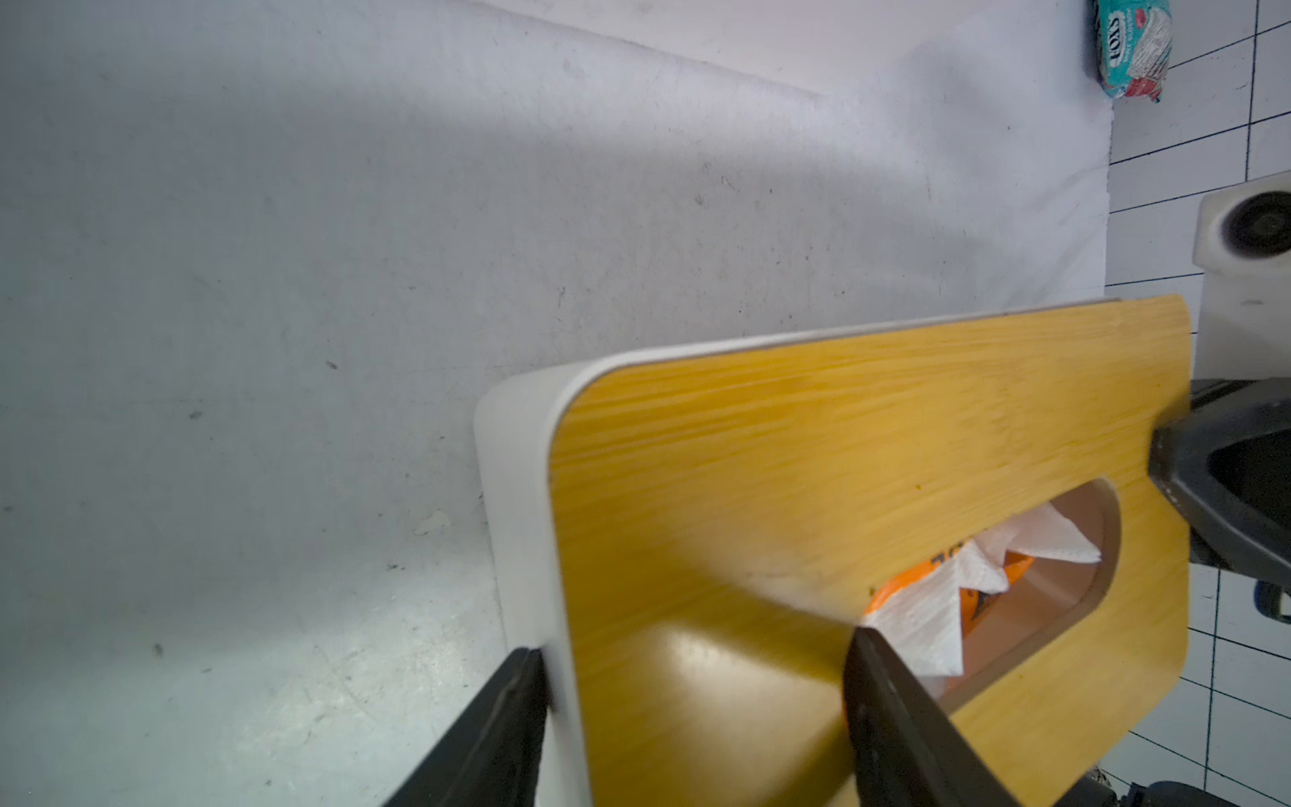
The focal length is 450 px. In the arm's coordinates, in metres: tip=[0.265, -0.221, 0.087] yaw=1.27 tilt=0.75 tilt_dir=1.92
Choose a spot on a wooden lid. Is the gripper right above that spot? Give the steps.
Wooden lid: pixel (768, 454)
Going straight down, the gripper lands at: (668, 661)
Gap right in the picture ≈ 0.003 m
Gap up in the picture ≈ 0.043 m
Picture right, in the arm's axes = (cos(yaw), sin(yaw)) = (cos(1.27), sin(1.27)) = (0.296, 0.955)
Picture up, in the arm's axes = (-sin(yaw), cos(yaw)) = (-0.955, 0.296)
Move = gap right × picture right + gap up × picture up = 0.003 × (0.296, 0.955) + 0.043 × (-0.955, 0.296) = (-0.040, 0.016) m
New position = tip + move = (0.265, -0.221) + (-0.040, 0.016) = (0.225, -0.205) m
Distance to move = √((-0.040)² + 0.016²) = 0.043 m
Lined up (within 0.02 m)? 0.043 ≥ 0.02, so no
